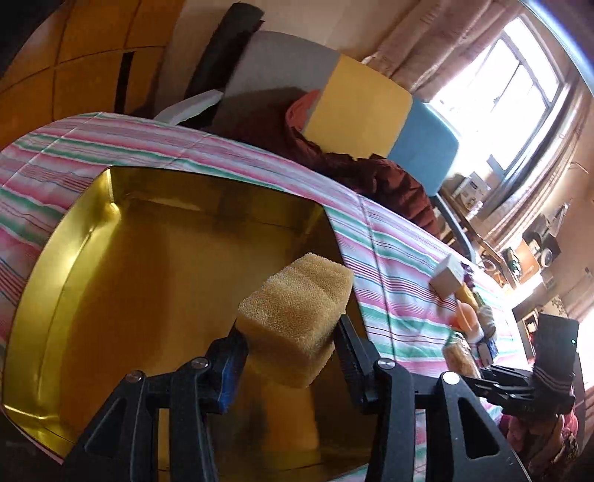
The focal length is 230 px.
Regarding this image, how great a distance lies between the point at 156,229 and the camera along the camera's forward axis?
0.220m

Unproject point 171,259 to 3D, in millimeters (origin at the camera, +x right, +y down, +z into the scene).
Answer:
(-121, 1, 207)

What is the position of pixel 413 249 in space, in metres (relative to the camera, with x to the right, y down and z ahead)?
(0.256, -0.019, 0.432)

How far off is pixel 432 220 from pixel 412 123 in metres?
0.505

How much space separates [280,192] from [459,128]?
5.006 feet

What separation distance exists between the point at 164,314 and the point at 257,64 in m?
0.961

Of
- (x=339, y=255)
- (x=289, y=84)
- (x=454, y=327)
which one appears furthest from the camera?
(x=289, y=84)

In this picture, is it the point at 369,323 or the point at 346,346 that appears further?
the point at 369,323

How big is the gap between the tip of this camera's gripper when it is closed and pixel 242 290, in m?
0.101

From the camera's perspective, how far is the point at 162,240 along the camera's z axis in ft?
0.705

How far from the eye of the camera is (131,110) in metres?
0.707

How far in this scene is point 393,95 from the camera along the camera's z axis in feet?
2.390

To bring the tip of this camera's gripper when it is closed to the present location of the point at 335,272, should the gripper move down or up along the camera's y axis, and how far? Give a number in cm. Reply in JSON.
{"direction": "up", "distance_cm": 2.7}

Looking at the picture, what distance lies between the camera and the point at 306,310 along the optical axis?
9.7 cm

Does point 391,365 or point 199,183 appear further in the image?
point 199,183

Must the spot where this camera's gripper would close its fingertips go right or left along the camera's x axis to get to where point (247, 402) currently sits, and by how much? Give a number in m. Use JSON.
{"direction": "left", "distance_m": 0.036}

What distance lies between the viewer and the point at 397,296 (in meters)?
0.308

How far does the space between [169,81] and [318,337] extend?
55.91 inches

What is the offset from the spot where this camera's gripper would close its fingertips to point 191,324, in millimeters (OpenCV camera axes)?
(-86, 22, 48)

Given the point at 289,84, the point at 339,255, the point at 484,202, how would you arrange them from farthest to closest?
the point at 484,202
the point at 289,84
the point at 339,255

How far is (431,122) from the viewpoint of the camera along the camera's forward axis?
0.790 metres

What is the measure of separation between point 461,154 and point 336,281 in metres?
1.654

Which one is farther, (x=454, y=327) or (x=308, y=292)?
(x=454, y=327)

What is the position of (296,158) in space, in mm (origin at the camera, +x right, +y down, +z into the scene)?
(14, -300, 638)

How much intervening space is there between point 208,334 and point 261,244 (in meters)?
0.125

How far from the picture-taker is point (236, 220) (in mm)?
275

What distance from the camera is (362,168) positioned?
25.61 inches
